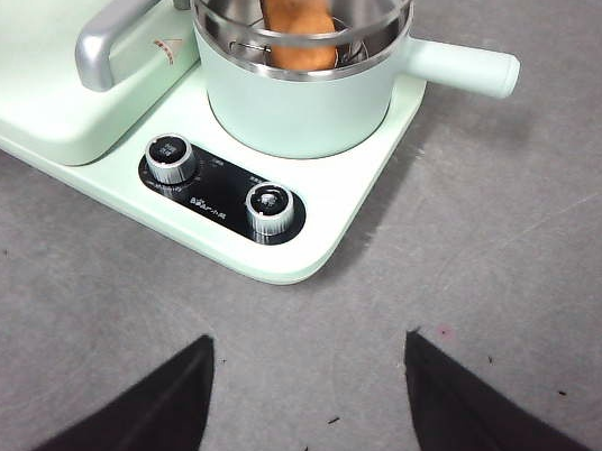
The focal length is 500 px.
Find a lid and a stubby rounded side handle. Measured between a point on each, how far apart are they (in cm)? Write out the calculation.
Lid: at (12, 85), depth ≈ 37.3 cm
Stubby rounded side handle: at (486, 73), depth ≈ 36.0 cm
Gap across the image ≈ 34.3 cm
Depth gap = 37.3 − 36.0 = 1.3 cm
Straight-line distance = √(gap across the image² + depth gap²) = √(34.3² + 1.3²) = 34.3 cm
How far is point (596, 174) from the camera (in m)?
0.466
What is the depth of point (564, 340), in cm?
38.3
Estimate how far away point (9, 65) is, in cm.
38.3
